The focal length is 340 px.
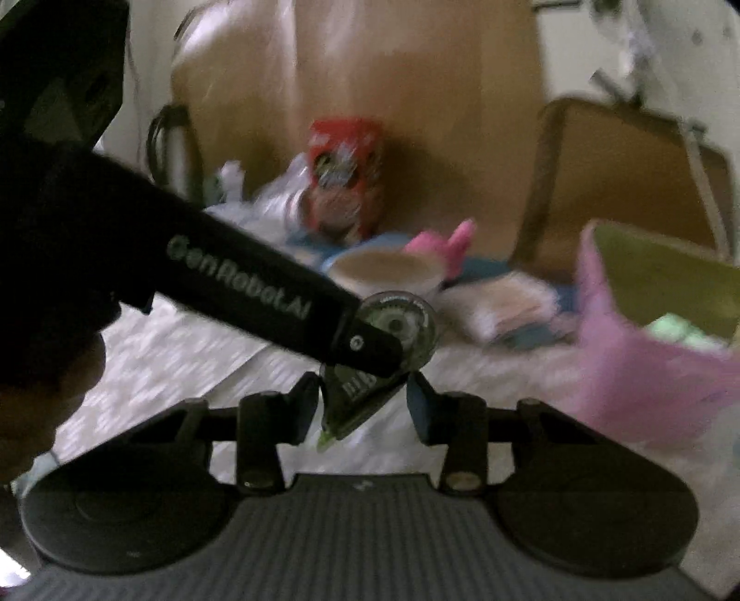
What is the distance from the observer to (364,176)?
0.428 meters

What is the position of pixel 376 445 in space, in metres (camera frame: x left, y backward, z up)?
(-0.008, -0.168, -0.076)

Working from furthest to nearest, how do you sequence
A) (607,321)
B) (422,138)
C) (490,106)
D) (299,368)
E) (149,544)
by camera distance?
(422,138)
(490,106)
(299,368)
(607,321)
(149,544)

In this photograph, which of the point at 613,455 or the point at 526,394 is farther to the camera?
the point at 526,394

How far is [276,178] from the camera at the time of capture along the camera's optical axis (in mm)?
593

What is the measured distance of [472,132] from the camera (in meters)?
0.438

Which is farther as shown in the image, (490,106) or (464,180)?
(464,180)

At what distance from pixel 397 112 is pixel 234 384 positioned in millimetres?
443

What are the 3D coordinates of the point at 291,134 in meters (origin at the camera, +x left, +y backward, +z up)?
(0.121, -0.547, 0.285)

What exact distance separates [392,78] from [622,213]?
388mm

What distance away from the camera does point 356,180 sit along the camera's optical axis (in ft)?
1.414

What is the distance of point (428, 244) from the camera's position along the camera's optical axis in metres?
0.321

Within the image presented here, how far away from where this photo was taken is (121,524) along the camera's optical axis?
0.123 feet

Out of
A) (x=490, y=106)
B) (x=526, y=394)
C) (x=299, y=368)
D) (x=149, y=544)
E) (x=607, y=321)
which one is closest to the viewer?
(x=149, y=544)

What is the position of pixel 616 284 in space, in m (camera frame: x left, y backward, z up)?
(-0.304, -0.331, 0.017)

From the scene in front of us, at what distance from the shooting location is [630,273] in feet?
1.076

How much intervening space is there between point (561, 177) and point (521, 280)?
257 millimetres

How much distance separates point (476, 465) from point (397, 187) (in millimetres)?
502

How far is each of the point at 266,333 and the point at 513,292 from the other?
21.6 centimetres

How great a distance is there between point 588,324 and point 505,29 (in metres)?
0.419

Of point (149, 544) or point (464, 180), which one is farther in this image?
point (464, 180)

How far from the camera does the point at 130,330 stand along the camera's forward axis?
0.871 ft

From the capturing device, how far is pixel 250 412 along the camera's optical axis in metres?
0.082
